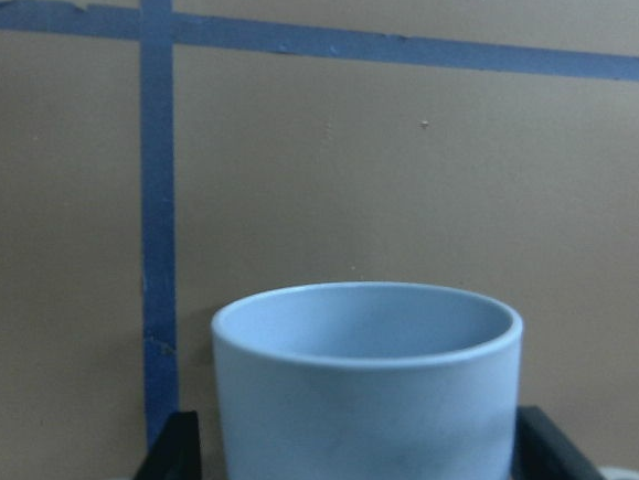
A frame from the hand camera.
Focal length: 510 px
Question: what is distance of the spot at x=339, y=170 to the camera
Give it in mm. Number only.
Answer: 175

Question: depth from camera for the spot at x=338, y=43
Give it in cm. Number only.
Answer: 17.4

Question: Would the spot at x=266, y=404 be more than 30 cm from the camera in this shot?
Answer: no

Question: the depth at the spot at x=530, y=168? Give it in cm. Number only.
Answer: 19.7

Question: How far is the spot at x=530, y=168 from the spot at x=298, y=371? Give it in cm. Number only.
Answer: 12.9

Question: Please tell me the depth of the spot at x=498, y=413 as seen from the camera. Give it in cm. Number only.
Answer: 13.9

